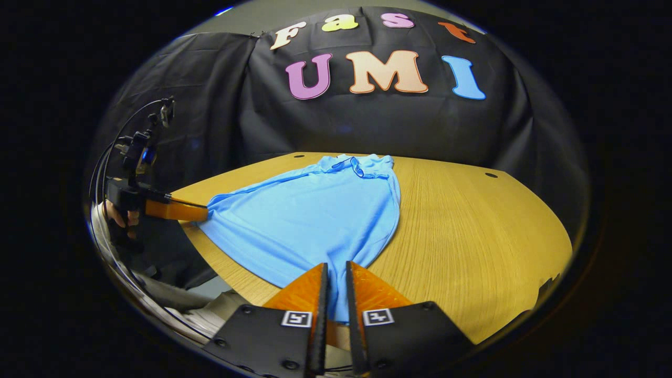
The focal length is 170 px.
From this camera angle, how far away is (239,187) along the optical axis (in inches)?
16.00

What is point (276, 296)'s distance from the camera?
0.082 m

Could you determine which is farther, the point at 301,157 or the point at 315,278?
the point at 301,157

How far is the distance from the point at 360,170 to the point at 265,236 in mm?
343

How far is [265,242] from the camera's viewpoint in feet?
0.619

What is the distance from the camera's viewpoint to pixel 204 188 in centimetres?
41.2

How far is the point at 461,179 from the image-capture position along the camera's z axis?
0.403 m

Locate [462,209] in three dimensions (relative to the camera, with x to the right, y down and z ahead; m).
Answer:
(0.238, 0.033, 0.249)

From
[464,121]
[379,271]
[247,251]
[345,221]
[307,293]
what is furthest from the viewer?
[464,121]

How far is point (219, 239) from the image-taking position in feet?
0.647

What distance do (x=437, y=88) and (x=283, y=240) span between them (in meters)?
0.833

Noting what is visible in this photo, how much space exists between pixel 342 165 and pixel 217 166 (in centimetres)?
79.3

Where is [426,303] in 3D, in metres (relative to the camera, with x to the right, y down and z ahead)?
(0.047, 0.066, 0.059)

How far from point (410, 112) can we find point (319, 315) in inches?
31.10

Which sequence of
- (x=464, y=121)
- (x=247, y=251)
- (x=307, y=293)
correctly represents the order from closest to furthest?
(x=307, y=293) → (x=247, y=251) → (x=464, y=121)

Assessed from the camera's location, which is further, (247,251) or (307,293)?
(247,251)

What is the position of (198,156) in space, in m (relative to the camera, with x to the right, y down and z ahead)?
(-0.777, -0.237, 0.676)

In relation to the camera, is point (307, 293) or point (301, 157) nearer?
point (307, 293)

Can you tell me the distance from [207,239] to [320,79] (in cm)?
86.9

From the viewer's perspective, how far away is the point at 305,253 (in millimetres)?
176

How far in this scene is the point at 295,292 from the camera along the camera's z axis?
9.0cm

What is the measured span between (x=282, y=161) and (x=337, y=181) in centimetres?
39.7

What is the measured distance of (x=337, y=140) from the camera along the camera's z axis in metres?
0.806
